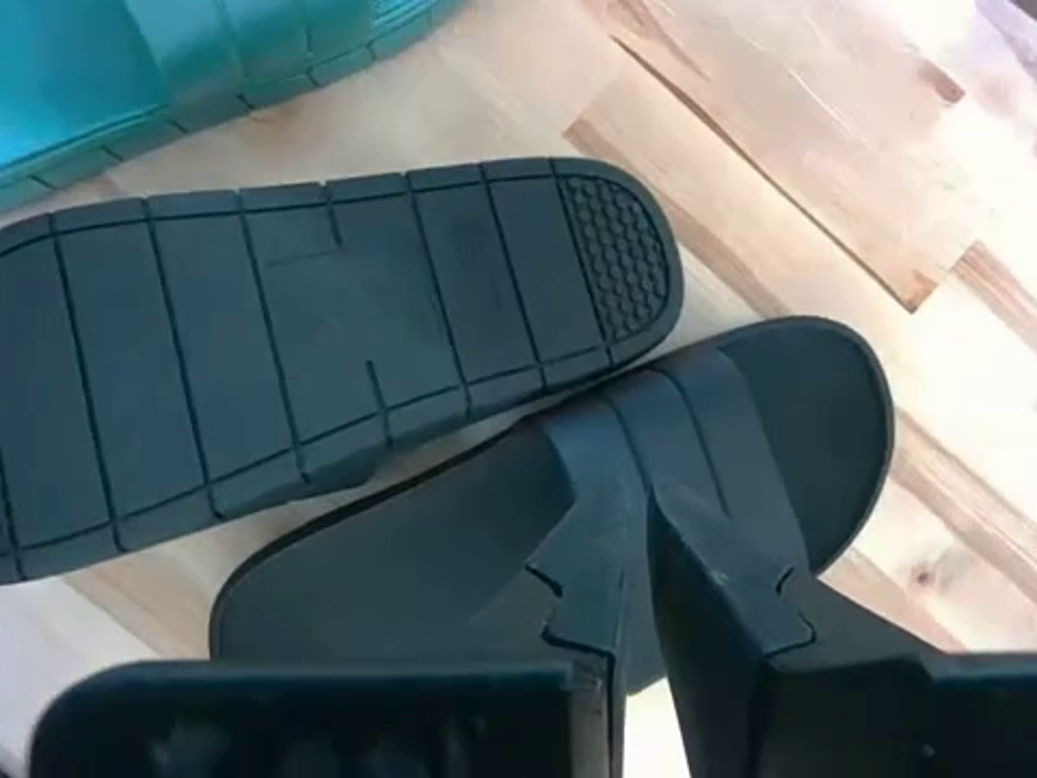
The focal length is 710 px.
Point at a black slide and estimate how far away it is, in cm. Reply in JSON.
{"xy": [180, 353], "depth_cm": 20.4}
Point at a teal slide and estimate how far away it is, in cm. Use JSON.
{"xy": [50, 85], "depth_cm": 24.5}
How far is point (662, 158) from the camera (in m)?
0.286
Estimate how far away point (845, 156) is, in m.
0.292
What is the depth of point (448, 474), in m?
0.251
